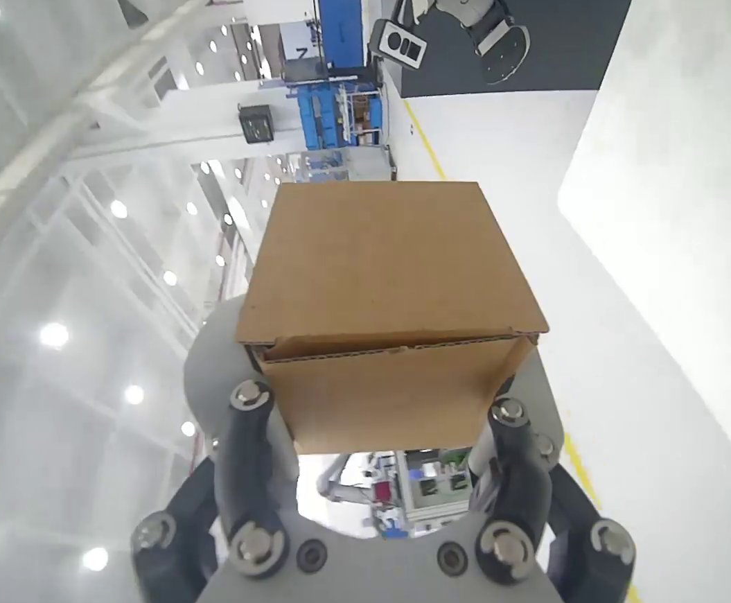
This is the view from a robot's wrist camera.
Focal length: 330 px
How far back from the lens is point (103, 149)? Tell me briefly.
19.6 ft or so.
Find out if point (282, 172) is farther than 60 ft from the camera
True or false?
False.
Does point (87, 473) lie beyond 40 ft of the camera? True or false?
False.
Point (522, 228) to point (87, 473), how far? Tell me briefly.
Straight line: 22.3 ft.
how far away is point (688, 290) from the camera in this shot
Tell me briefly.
1.4 ft.
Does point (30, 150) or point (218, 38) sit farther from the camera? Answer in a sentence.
I think point (218, 38).
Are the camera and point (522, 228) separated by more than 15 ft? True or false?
False.
